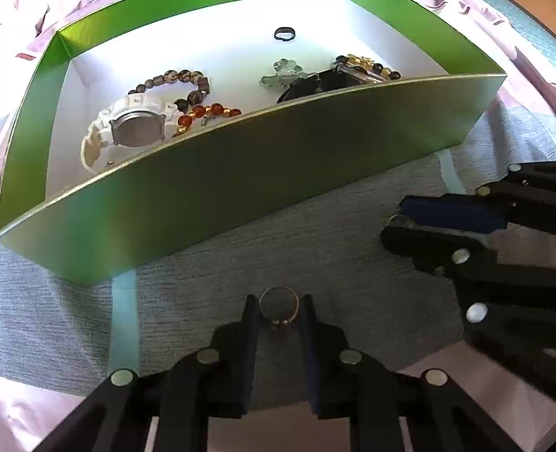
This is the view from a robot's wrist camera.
<question>Please verify whether the lens is less than 30 centimetres from point (70, 40).
A) No
B) Yes</question>
<answer>B</answer>
<question>Which is more close to camera, point (450, 139) or point (208, 26)?
A) point (450, 139)
B) point (208, 26)</question>
<answer>A</answer>
<question>If you measured straight from point (450, 139) to point (126, 237) with a ruler, what would you get?
A) 28 centimetres
B) 20 centimetres</question>
<answer>B</answer>
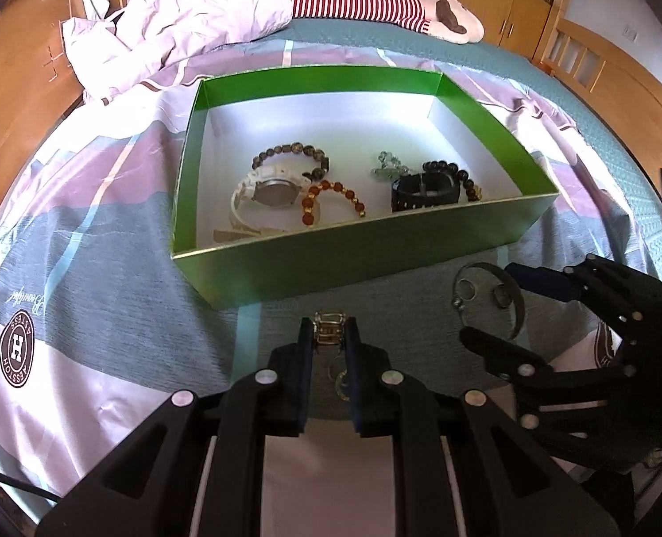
<question>Please verify whether the lens is less than 60 centimetres from point (437, 87).
A) Yes
B) No</question>
<answer>A</answer>
<question>Which is more close to camera, point (201, 117) or point (278, 63)?
A) point (278, 63)
B) point (201, 117)</question>
<answer>B</answer>
<question>If you measured straight from point (201, 117) to point (372, 421) with a ruler, what would you get?
A) 49 centimetres
B) 24 centimetres</question>
<answer>B</answer>
